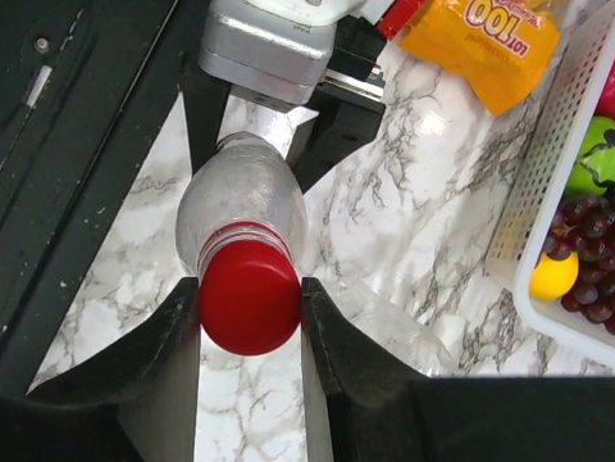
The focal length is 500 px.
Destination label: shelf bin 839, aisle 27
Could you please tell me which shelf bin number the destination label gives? The label gives shelf bin 839.
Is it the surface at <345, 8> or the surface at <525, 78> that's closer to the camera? the surface at <345, 8>
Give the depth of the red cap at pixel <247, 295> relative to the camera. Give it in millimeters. 143 millimetres
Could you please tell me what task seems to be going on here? Handling a bottle with two grippers
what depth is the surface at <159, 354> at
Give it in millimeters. 89 millimetres
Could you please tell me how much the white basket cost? I'm sorry, but the photo can't tell me the basket's price.
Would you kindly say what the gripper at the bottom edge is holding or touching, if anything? A red bottle cap
